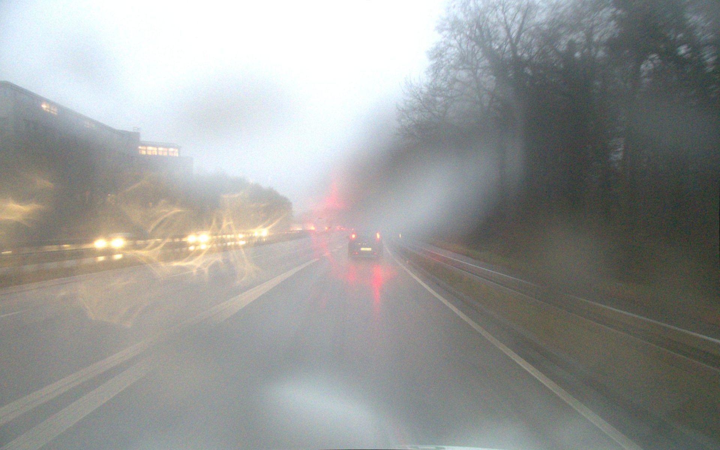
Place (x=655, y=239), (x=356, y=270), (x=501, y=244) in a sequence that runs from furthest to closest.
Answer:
1. (x=501, y=244)
2. (x=356, y=270)
3. (x=655, y=239)

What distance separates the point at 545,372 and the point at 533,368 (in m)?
0.32

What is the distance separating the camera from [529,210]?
3130 centimetres

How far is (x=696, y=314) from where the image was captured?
460 inches

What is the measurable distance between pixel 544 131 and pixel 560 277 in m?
5.26

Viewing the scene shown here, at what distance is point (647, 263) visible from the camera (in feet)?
57.0

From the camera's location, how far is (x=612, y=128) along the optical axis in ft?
66.5

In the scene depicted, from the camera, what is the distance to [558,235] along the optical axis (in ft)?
90.9

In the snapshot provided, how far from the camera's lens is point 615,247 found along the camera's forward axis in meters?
19.1

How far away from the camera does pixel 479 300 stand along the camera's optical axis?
484 inches

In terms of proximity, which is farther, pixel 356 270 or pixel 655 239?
pixel 356 270

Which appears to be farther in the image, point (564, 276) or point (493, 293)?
point (564, 276)

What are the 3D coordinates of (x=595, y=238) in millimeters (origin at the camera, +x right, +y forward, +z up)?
(7546, 19927, -534)

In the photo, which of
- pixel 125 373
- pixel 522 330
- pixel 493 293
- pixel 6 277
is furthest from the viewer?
pixel 6 277

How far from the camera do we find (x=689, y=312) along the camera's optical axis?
11.9 metres

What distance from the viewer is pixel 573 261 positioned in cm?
2360

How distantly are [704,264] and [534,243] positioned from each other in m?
16.3

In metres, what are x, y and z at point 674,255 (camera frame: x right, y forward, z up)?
(9.10, 17.84, -0.95)

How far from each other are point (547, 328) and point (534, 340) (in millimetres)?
614

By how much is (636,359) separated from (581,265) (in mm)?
17213

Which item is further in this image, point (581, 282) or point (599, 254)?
point (599, 254)

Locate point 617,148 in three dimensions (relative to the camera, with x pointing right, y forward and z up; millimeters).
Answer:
(8382, 20177, 2316)

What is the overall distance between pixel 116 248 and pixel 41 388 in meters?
48.8
